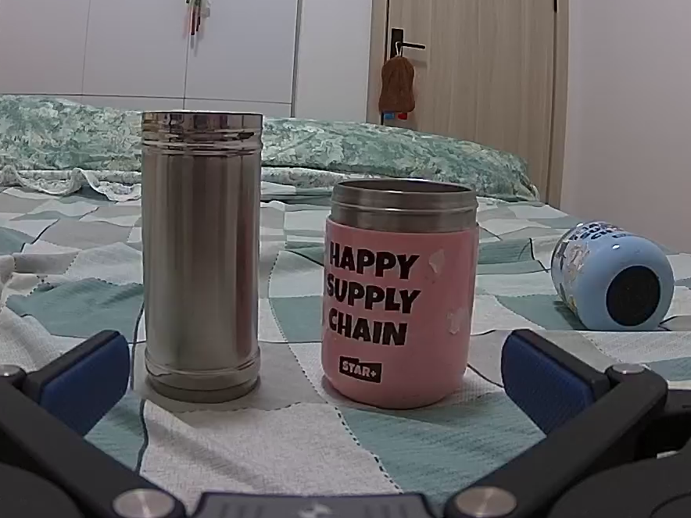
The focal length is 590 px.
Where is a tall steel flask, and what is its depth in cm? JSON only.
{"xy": [199, 255], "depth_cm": 28.4}
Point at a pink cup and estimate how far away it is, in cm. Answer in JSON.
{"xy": [400, 294], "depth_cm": 27.7}
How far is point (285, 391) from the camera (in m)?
0.300
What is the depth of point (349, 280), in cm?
28.8
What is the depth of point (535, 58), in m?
2.472
